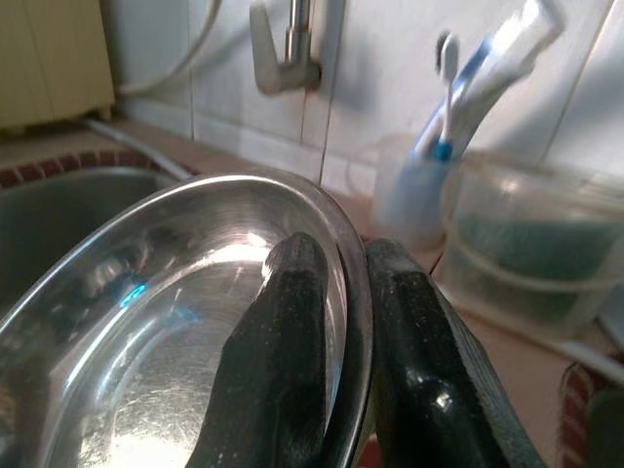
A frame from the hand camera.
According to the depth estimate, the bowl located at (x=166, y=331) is 16 centimetres from the camera.
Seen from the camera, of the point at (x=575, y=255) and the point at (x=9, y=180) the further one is the point at (x=9, y=180).
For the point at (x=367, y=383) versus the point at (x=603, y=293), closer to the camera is the point at (x=367, y=383).
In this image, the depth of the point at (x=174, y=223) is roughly 17 centimetres.
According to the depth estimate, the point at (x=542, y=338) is 24 centimetres from the camera.
